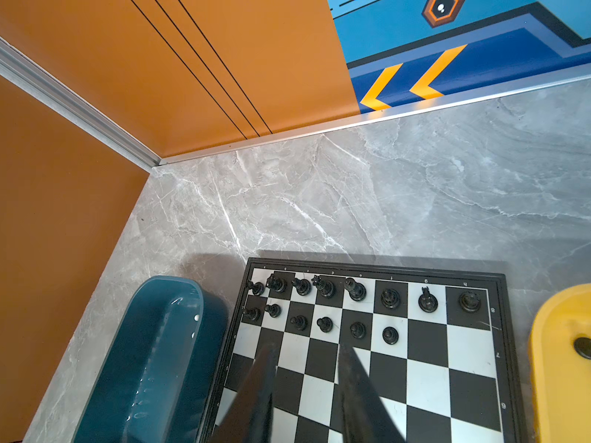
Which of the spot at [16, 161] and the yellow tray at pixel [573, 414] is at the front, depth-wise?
Of the spot at [16, 161] and the yellow tray at pixel [573, 414], the shallower in depth is the yellow tray at pixel [573, 414].

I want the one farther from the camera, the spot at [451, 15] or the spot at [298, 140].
Comparing how far the spot at [451, 15] and the spot at [298, 140] are from the camera, the farther is the spot at [298, 140].

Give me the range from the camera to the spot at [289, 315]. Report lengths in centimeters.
Measured from the camera, the spot at [289, 315] is 32.0 cm away.

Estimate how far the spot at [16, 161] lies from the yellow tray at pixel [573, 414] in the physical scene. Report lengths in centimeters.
Taking depth into account, the yellow tray at pixel [573, 414] and the spot at [16, 161] are 88.4 cm apart.

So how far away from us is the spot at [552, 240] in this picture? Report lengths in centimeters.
Along the camera's viewing axis, the spot at [552, 240] is 24.2 cm out.

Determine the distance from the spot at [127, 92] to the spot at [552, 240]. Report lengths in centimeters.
The spot at [127, 92] and the spot at [552, 240] are 74.7 cm apart.

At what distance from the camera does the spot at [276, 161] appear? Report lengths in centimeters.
The spot at [276, 161] has a depth from the camera of 48.4 cm.

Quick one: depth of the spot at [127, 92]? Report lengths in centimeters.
The depth of the spot at [127, 92] is 54.6 cm.

